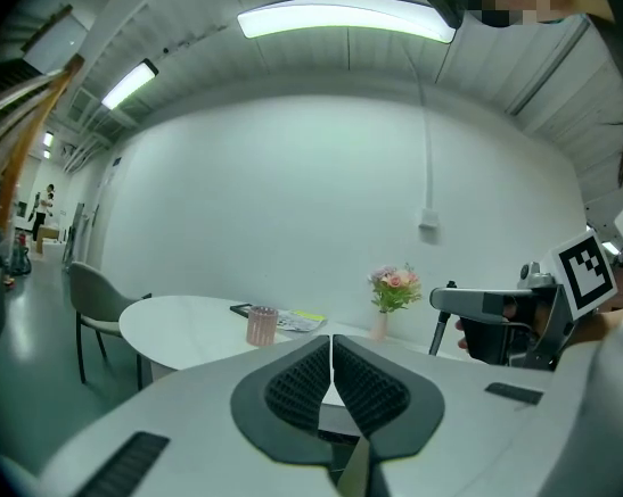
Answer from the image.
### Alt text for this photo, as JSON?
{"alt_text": "Wide-angle view past dark gripper jaws toward a white table with a pink container and a vase of flowers, in a room with white walls"}

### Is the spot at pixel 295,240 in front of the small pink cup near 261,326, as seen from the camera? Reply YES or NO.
NO

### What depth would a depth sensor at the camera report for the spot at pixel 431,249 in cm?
The spot at pixel 431,249 sits about 76.2cm away.

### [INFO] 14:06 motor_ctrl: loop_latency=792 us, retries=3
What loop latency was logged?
The logged loop latency was 792 us.

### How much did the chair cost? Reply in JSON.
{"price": null, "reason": "The photo can't show what the chair cost"}

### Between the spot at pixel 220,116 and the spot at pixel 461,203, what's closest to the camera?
That's the spot at pixel 461,203.

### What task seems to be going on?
Handling tabletop items with a gripper

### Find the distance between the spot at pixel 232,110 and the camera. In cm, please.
Looks like 123.6cm.

